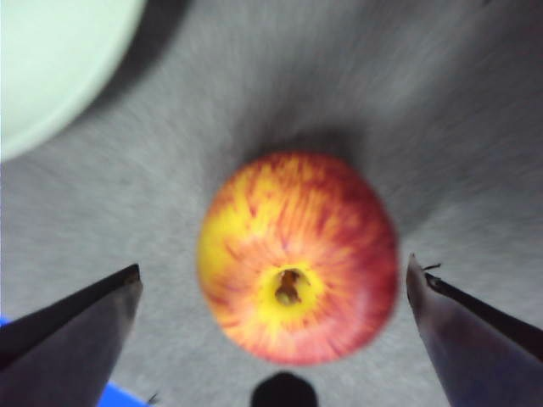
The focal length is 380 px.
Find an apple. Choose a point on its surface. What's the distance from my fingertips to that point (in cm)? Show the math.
Where the fingertips would meet: at (277, 276), depth: about 13.4 cm
Apple: at (297, 260), depth: about 11.2 cm
Forward = object depth - fingertip depth = 11.2 - 13.4 = -2.2 cm
Right of the fingertips: about 0.6 cm
Down from the fingertips: about -0.9 cm
Distance = sqrt(forward^2 + right^2 + down^2) = sqrt((-2.2)^2 + 0.6^2 + (-0.9)^2) = 2.5 cm
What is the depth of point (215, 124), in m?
0.165
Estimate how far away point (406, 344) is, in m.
0.197
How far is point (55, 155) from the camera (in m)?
0.169
